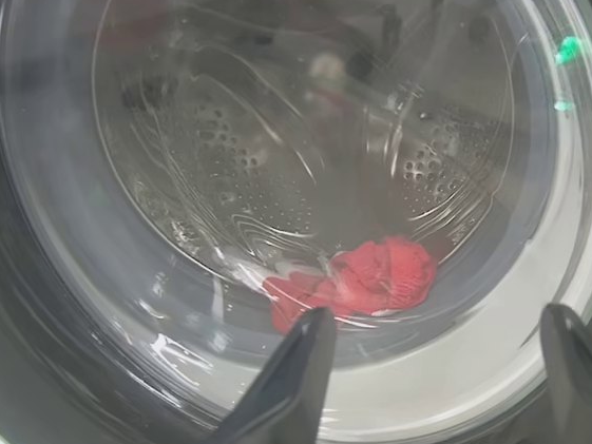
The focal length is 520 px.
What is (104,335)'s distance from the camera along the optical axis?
1.218ft

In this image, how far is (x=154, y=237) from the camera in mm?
402

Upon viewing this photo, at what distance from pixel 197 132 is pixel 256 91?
0.050 metres

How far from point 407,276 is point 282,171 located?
12.2 cm

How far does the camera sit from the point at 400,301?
390 mm

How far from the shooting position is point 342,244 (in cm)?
40.5

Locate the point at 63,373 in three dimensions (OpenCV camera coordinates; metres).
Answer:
(-0.141, 0.096, 0.354)

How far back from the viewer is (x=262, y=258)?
41.4 cm

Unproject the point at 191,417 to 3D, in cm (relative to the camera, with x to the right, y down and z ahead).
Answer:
(-6.8, 13.1, 35.7)

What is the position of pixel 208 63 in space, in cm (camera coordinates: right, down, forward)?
(-5.3, -9.9, 36.3)

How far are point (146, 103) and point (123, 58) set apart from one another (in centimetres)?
3.1

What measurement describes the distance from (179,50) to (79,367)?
20.9 centimetres

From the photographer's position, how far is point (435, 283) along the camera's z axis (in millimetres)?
377

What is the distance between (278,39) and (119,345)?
0.736 ft

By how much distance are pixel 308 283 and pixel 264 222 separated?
0.058 m

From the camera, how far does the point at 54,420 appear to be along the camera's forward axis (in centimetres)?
35.6

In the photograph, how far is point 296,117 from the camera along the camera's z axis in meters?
0.373

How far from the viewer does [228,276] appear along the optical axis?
16.22 inches
